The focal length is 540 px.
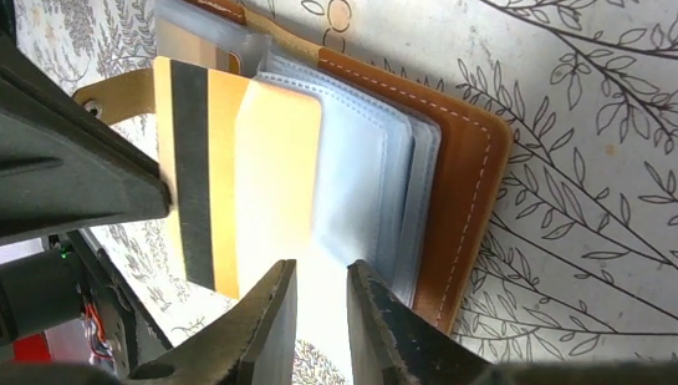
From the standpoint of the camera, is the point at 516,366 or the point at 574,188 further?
the point at 574,188

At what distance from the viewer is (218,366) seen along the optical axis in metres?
0.07

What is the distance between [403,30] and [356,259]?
61 mm

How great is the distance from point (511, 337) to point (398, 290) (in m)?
0.03

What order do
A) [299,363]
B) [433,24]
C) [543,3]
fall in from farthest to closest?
[299,363] → [433,24] → [543,3]

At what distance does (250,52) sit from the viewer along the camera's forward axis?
15.5 centimetres

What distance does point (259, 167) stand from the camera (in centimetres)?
16.0

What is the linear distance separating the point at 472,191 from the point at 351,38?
0.05m

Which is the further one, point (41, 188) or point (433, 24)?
point (41, 188)

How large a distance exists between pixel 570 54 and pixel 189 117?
4.19 inches

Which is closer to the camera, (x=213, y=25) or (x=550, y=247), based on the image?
(x=550, y=247)

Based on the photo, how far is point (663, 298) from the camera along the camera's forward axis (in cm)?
10.0

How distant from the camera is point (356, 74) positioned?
138 millimetres

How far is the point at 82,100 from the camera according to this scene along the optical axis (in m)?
0.21

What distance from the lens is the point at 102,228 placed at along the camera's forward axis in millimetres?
391

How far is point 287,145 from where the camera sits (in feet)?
0.49

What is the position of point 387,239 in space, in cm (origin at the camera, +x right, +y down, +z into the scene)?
(1.2, 1.2, 13.8)

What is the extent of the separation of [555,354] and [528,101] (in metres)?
0.06

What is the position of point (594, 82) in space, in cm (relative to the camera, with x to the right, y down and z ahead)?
(4.7, -2.0, 10.0)

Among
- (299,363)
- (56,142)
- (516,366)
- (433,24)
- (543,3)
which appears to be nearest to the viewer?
(516,366)

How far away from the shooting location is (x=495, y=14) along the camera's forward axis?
0.11 m

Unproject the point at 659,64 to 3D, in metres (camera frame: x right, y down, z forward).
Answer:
(0.054, -0.022, 0.092)

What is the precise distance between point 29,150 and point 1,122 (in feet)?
0.04
